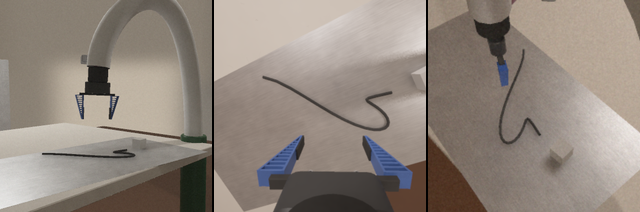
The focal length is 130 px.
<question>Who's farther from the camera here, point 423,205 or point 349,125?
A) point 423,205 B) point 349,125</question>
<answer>A</answer>
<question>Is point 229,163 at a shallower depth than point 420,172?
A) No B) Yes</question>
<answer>B</answer>
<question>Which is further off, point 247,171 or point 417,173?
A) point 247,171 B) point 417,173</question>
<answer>B</answer>
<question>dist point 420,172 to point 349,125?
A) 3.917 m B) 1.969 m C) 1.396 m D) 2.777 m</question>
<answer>C</answer>
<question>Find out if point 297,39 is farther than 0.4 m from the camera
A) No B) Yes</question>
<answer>A</answer>
